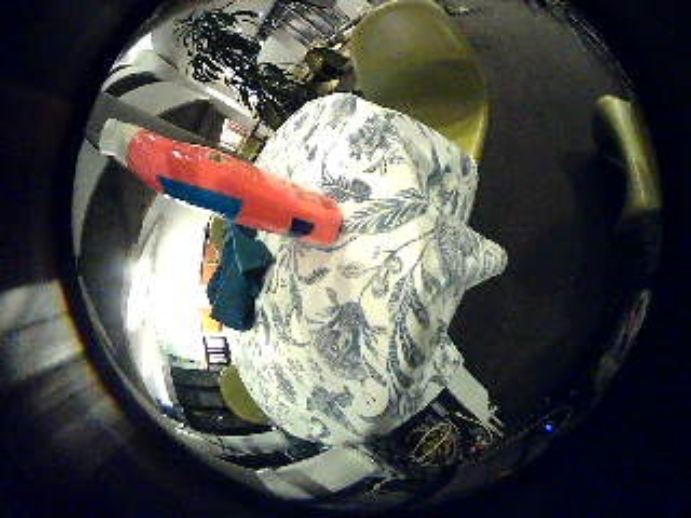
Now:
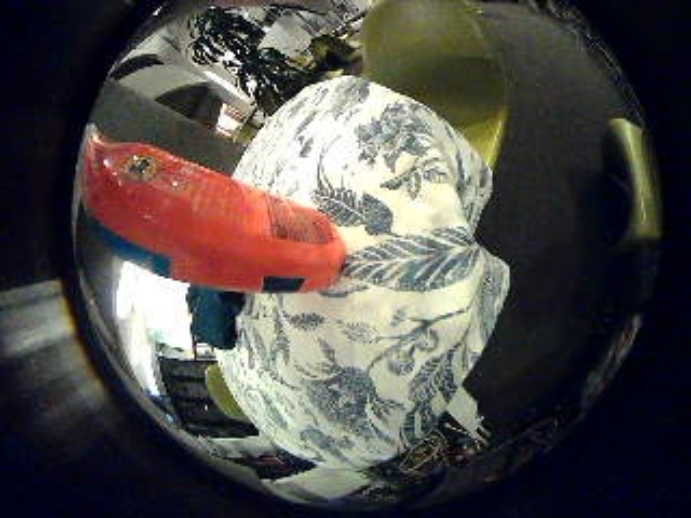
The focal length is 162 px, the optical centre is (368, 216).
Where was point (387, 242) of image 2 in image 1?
[367, 205]
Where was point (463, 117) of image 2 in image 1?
[448, 116]
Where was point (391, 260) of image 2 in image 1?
[370, 215]
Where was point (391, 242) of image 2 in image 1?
[370, 205]
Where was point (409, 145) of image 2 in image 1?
[381, 143]
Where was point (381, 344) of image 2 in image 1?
[367, 275]
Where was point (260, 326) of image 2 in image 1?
[277, 298]
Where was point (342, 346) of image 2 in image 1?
[341, 286]
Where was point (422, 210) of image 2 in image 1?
[387, 182]
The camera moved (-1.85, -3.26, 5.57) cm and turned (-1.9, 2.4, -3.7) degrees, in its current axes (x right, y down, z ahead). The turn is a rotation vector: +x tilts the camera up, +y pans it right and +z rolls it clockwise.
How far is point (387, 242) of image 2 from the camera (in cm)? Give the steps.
Same point in image 1: (367, 205)
Lens distortion: small
Corrected for the turn = (367, 205) rotated by (1.9, -2.4, 3.7) degrees = (361, 199)
Parallax in y = 199 - 242 = -43 px
Pixels from centre = 199 - 216 = -17 px
Depth = (focal length * move down - pixels from centre * move ahead) / parallax = (162 * (-3.26) - (-17) * 5.57) / (-43) = (-528.12 - (-94.69)) / (-43) = -433.43 / (-43) = 10.1 cm
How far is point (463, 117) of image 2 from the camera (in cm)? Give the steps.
Same point in image 1: (448, 116)
Lens distortion: too large to triangulate
Depth by eye: about 39.9 cm
